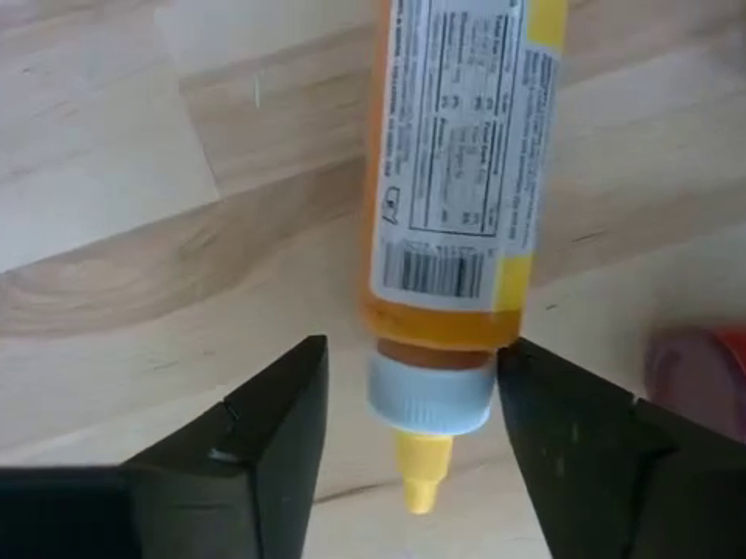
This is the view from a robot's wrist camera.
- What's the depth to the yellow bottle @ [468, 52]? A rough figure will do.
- about 3in
